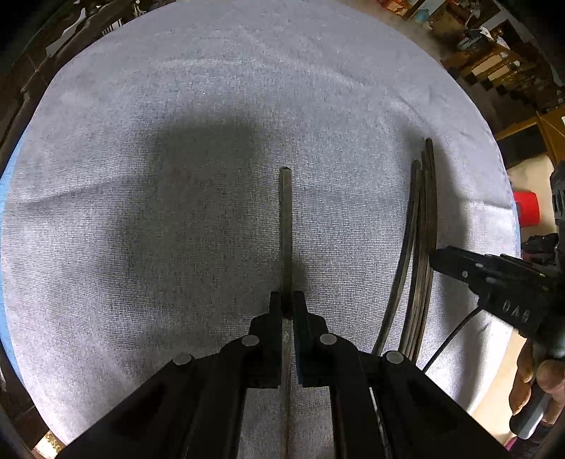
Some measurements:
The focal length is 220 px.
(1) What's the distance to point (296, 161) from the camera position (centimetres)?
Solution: 12.1 centimetres
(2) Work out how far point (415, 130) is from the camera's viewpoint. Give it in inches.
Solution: 6.0 inches
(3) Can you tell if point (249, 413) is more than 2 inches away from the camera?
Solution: yes
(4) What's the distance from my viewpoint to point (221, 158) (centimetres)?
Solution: 11.0 centimetres
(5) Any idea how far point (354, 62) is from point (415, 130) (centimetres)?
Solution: 8.8 centimetres
